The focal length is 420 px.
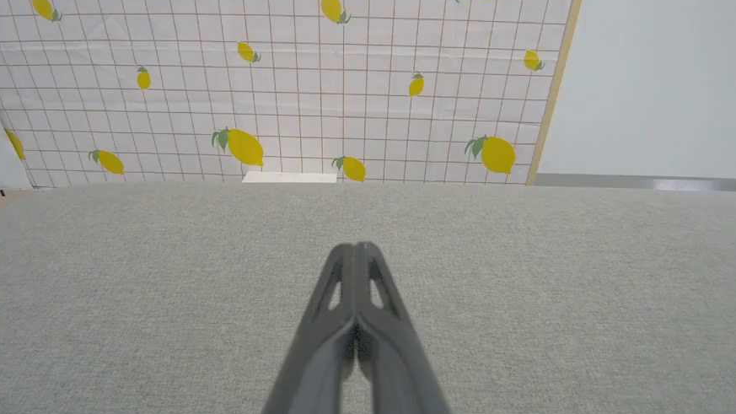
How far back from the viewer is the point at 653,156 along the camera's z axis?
3.962ft

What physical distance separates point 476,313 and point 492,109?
0.76 metres

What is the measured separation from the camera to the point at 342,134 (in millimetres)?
977

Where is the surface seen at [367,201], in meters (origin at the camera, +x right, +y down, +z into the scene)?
(-0.001, -0.005, 0.429)

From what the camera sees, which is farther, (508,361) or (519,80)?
(519,80)

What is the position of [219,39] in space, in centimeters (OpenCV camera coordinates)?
(-31.2, -35.4, 86.6)

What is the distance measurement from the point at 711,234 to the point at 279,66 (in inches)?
31.03

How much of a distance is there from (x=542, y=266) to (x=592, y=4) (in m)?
0.93

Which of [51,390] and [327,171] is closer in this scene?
[51,390]

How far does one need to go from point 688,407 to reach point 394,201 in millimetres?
282

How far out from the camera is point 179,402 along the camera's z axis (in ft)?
0.72

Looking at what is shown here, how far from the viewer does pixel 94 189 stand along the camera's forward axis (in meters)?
0.47

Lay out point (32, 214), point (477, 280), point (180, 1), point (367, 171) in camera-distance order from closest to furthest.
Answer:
point (477, 280) → point (32, 214) → point (180, 1) → point (367, 171)

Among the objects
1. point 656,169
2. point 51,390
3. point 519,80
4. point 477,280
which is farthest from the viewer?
point 656,169

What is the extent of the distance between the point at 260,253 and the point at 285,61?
66.0 centimetres

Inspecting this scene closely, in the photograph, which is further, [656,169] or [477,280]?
[656,169]

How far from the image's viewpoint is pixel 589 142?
3.875ft

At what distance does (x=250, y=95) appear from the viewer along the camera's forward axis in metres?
0.93

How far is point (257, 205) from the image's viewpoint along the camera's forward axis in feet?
1.37

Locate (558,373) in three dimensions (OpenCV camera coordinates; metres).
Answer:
(0.113, 0.098, 0.245)

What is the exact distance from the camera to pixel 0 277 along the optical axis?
310 millimetres

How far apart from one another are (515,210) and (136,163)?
936 millimetres

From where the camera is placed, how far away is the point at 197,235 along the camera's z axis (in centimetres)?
36.3
